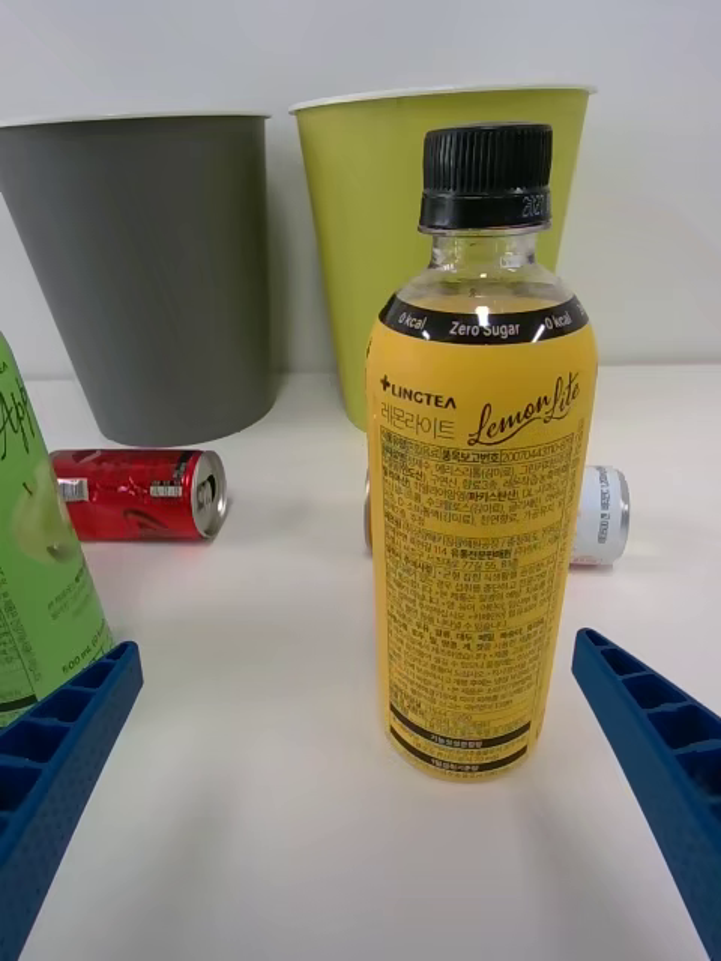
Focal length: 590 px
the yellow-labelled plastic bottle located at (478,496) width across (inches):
2.3
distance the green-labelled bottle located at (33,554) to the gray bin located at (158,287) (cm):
25.4
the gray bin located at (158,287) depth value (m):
0.407
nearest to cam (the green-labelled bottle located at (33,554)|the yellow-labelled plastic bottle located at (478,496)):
yellow-labelled plastic bottle
